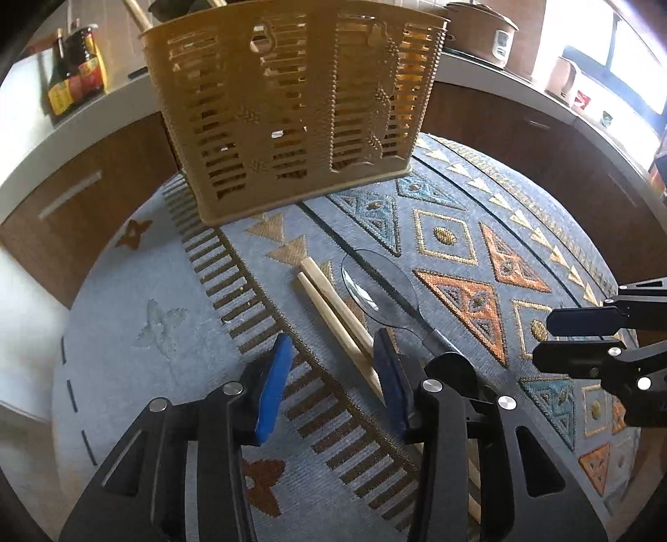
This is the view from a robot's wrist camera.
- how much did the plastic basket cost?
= i can't tell what the basket cost from a photo.
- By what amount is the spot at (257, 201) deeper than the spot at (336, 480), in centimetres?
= 8.0
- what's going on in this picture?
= a robot gripper's black fingers are over a table with a patterned blue-grey cloth, where a spoon and a pair of chopsticks lie in front of a tan plastic basket, with kitchen counters behind.
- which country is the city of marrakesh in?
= marrakesh is in morocco.
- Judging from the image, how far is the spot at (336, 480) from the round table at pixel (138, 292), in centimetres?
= 17.2
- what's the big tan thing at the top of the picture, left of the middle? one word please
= basket
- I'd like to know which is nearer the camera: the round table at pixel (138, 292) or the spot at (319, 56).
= spot at (319, 56)
